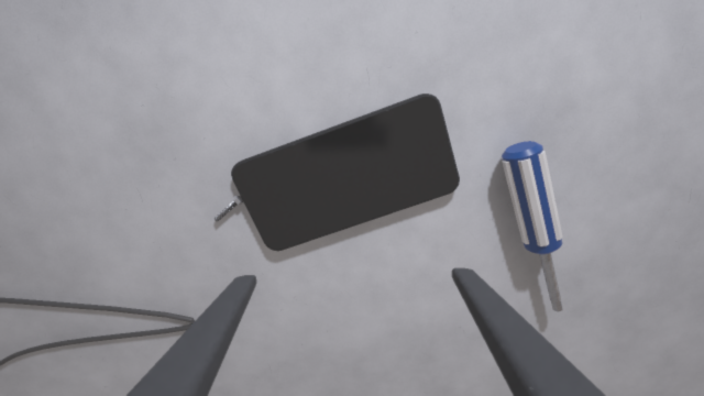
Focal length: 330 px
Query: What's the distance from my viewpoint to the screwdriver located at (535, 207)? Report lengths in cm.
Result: 21.3
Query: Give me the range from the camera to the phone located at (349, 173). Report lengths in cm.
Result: 22.0
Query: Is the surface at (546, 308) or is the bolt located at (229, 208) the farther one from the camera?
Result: surface at (546, 308)
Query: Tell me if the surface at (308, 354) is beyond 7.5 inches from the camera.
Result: Yes.
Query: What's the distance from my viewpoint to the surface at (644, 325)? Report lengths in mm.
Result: 279
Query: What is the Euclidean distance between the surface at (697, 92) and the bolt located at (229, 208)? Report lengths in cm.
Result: 32.5
